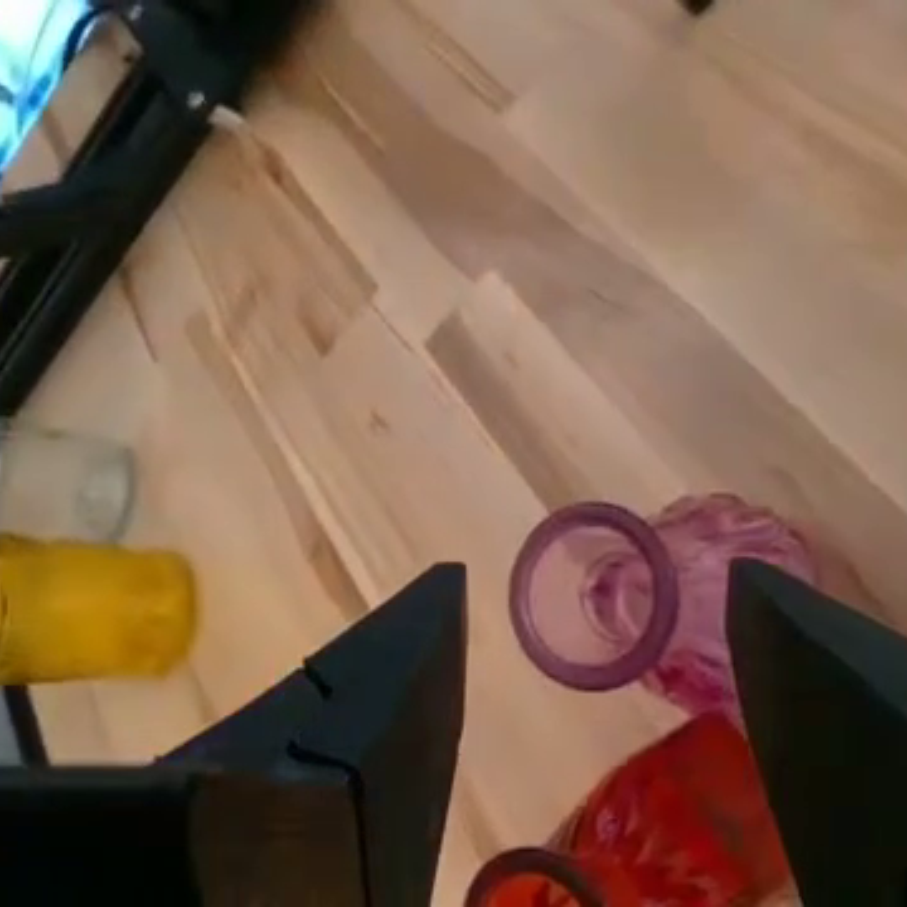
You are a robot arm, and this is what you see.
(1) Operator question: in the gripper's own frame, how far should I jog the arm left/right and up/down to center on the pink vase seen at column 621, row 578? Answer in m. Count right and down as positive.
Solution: [0.010, 0.027]
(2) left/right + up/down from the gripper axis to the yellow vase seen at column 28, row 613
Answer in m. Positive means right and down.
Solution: [-0.215, 0.123]
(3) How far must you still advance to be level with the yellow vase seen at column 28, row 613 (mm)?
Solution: 195
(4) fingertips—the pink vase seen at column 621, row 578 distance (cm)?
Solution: 6.0
